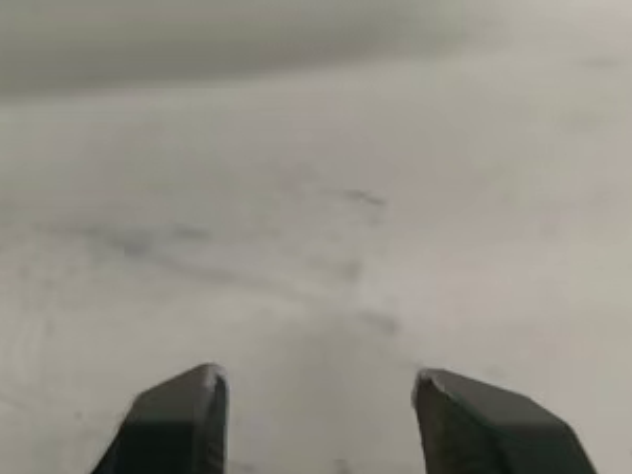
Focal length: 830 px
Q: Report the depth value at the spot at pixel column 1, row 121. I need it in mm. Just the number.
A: 138
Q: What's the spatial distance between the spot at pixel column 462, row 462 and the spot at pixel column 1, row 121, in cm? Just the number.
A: 9.8
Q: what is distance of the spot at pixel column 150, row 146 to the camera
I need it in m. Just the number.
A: 0.140
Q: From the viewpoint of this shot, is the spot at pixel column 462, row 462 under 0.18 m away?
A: Yes
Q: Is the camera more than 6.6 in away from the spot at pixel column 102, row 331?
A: No
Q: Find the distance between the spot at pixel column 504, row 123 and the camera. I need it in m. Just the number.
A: 0.148
